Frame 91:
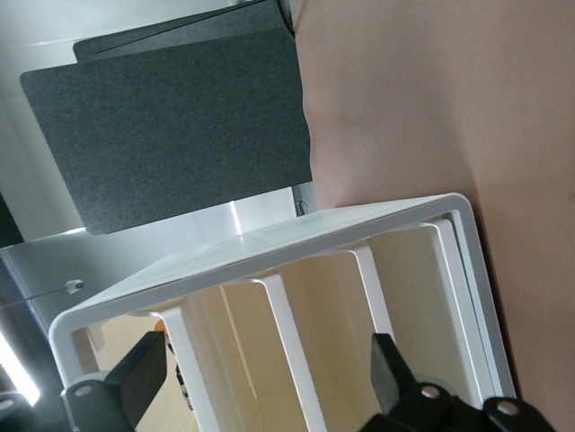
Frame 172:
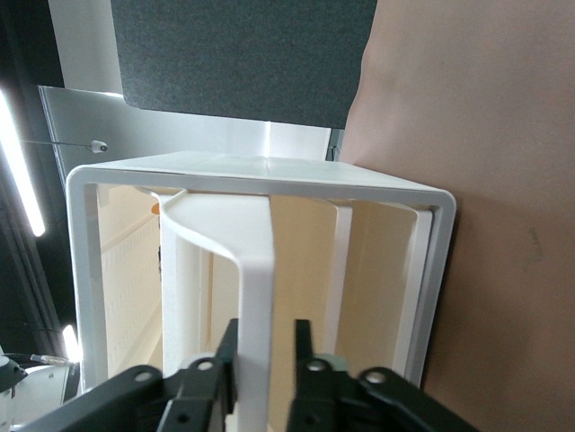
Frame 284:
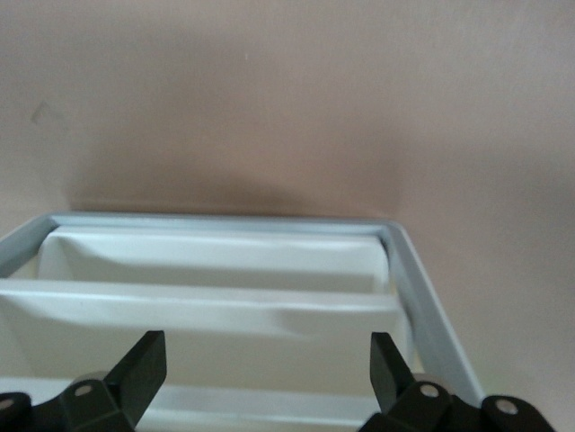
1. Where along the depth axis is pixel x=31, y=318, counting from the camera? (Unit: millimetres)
211mm
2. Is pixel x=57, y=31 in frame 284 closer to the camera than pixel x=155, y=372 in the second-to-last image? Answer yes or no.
No
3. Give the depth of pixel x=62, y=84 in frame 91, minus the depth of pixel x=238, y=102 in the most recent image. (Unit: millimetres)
2009mm
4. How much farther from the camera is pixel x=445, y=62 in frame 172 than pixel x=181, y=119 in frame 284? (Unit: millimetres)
77mm
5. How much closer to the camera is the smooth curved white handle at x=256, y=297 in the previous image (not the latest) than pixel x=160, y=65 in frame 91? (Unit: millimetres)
2244mm
